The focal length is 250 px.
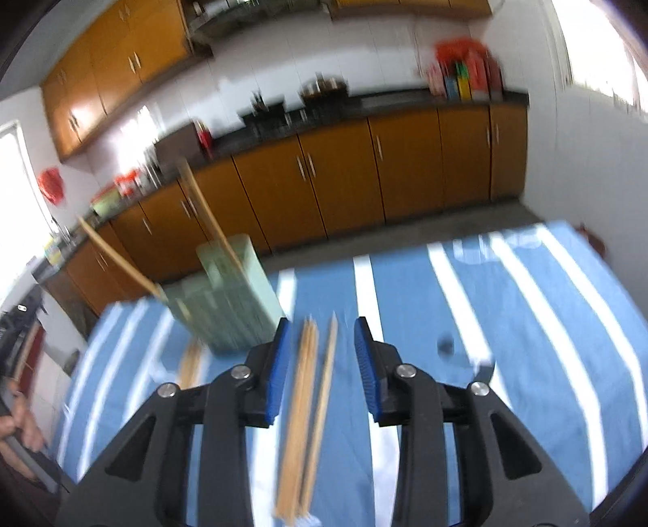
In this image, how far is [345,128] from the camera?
1.161 meters

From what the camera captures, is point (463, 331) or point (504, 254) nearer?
point (463, 331)

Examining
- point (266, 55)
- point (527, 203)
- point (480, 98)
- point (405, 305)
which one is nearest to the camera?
point (405, 305)

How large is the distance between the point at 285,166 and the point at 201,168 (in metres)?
0.489

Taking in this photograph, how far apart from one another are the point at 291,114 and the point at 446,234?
3.968ft

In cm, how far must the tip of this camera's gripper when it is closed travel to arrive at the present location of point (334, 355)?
19.7

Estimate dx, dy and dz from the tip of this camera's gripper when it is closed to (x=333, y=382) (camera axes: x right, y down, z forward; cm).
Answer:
(1.2, 10.7, 15.0)

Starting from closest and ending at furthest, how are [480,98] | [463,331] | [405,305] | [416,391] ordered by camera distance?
1. [416,391]
2. [463,331]
3. [405,305]
4. [480,98]

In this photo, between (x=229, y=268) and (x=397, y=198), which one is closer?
(x=229, y=268)

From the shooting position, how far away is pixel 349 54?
1.291m

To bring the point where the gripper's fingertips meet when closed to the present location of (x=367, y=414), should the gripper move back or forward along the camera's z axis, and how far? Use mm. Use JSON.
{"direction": "forward", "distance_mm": 108}

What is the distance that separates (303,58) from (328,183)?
1.004 meters

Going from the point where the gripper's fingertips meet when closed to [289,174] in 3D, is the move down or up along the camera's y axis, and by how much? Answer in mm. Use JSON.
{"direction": "up", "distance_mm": 534}

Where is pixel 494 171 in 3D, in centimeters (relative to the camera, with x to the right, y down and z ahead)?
(114.3, -62.0, 128.7)

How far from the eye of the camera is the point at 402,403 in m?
0.067

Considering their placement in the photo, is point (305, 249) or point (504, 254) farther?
point (305, 249)

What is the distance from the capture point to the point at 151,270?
1.656m

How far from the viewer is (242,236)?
154.0cm

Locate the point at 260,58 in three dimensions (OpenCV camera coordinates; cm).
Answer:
(-44.5, -146.0, 127.1)

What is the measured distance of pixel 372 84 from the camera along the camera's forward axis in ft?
4.715

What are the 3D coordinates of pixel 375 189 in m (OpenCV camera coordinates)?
(0.308, -0.434, 1.392)

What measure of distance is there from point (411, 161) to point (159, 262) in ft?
6.163

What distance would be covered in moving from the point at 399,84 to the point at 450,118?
2.023ft

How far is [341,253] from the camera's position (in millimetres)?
1501

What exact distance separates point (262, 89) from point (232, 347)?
178.5cm

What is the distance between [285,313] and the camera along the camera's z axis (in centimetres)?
38.7

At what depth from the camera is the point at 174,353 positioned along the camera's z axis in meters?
0.366
